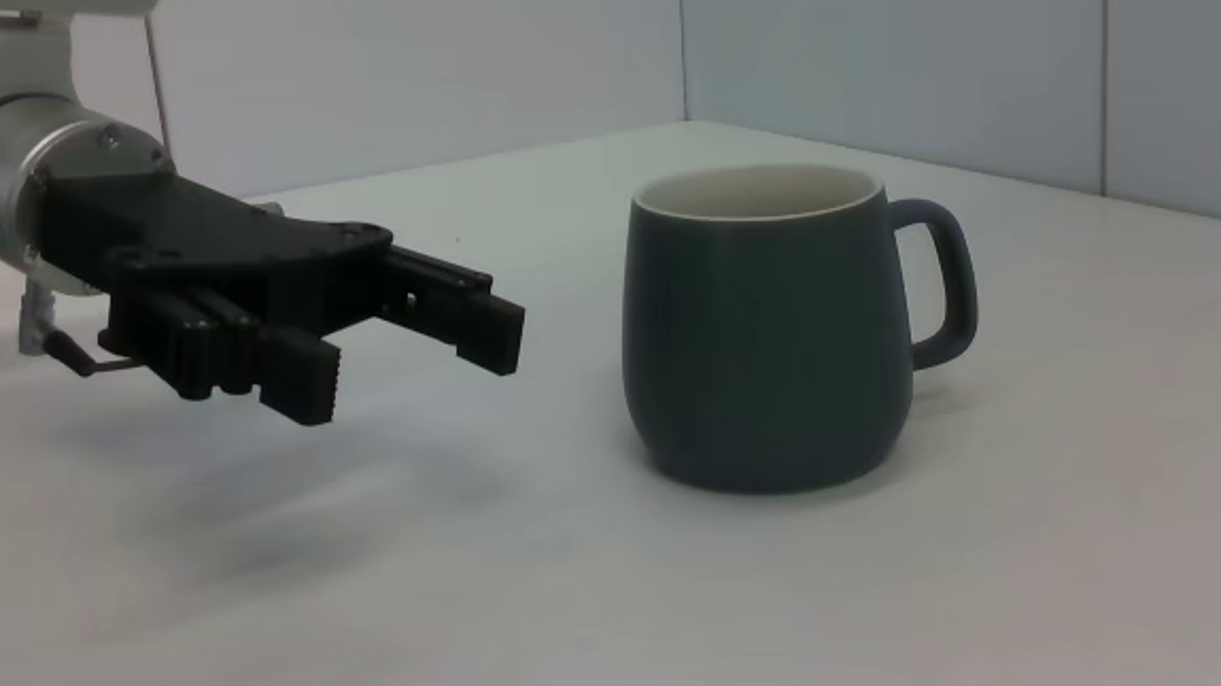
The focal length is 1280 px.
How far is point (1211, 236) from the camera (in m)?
0.638
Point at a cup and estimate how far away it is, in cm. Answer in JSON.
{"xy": [774, 357], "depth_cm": 38.7}
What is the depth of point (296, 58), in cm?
90.6
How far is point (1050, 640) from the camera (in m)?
0.314
